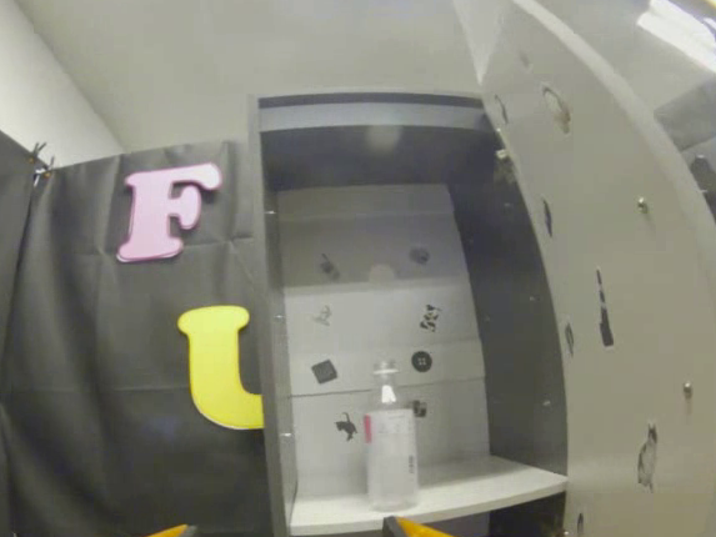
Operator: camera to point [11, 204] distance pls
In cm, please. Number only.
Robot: 86
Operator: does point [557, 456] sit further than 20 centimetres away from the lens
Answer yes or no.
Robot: yes
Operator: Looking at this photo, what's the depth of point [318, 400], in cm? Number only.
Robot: 68
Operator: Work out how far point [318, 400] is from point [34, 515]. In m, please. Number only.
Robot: 0.86
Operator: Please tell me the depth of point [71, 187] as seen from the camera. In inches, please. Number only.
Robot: 40
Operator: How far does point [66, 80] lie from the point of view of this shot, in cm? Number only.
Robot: 162
